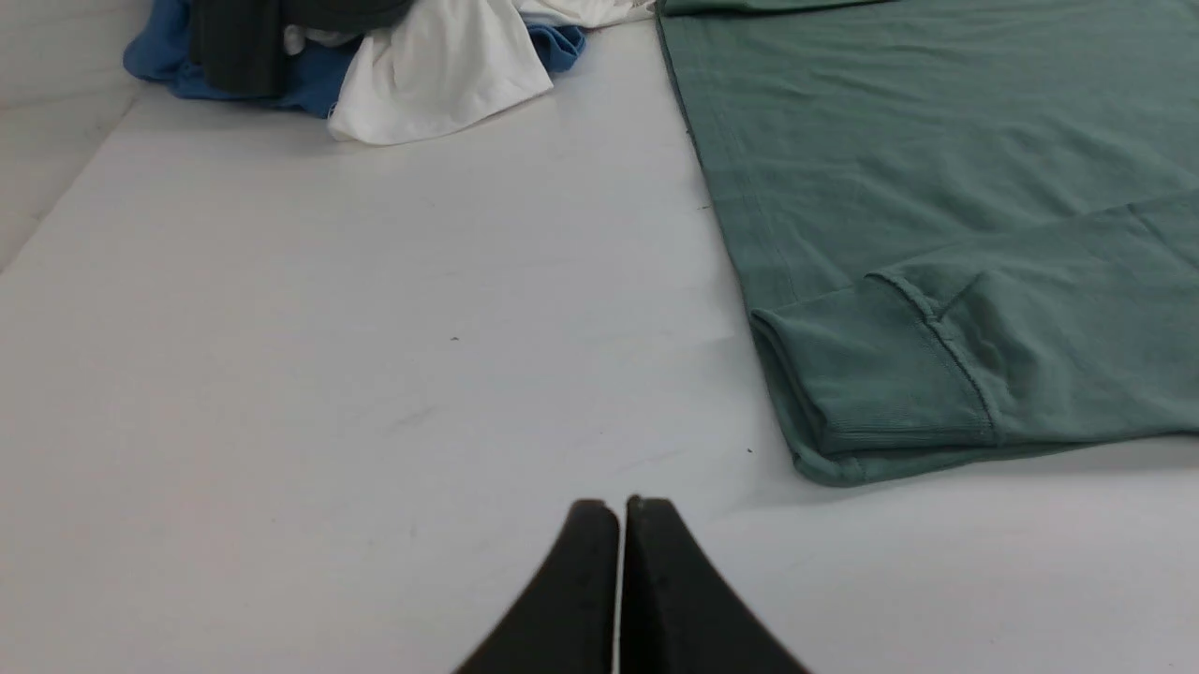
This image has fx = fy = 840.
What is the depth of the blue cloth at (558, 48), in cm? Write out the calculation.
Real size ≈ 3.2 cm
Endpoints: (536, 48), (583, 48)
Size in the image = 583 - 536 = 47 px
Depth = focal length × real size / size in the image = 840 × 3.2 / 47 = 57.2 cm
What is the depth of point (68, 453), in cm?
34.8
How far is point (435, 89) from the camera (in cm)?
53.9
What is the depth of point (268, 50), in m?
0.561
